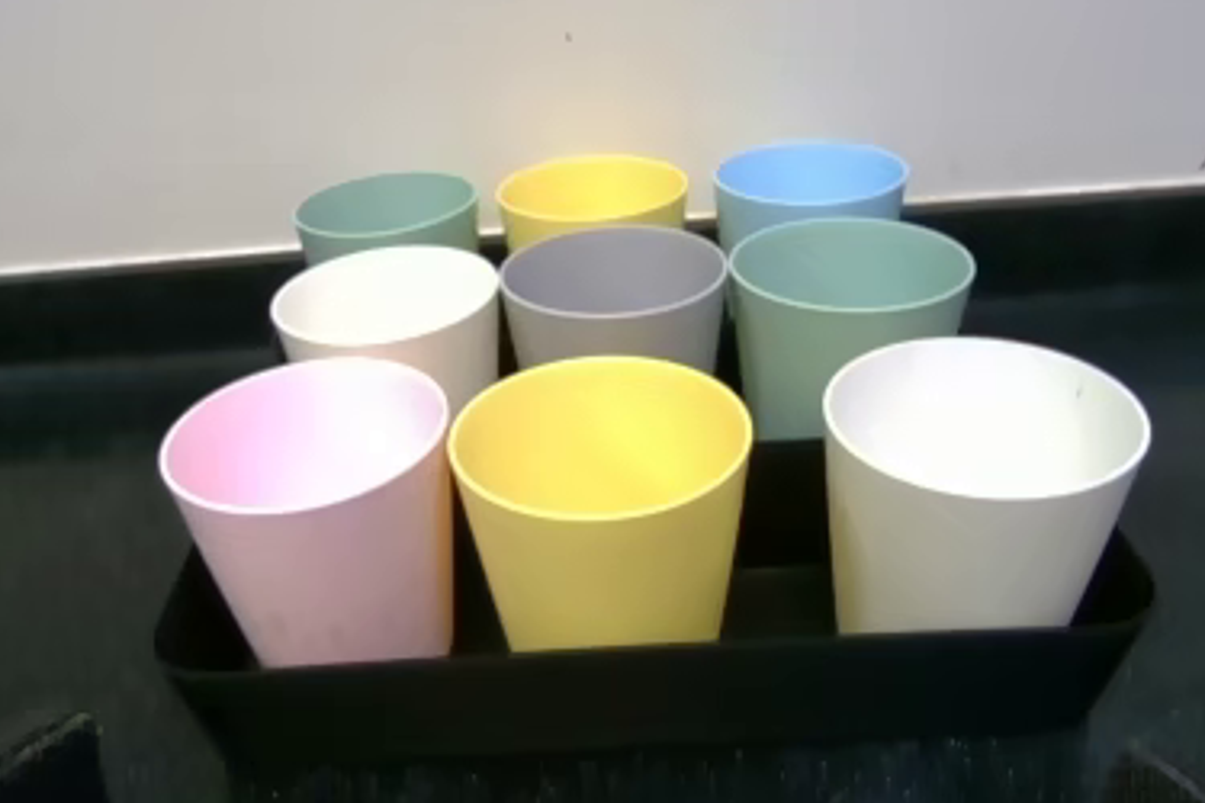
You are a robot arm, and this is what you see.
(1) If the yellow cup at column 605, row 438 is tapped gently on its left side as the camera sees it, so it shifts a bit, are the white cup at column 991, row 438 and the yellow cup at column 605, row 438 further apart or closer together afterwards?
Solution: Closer together.
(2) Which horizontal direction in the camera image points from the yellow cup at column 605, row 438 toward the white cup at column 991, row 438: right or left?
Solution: Right.
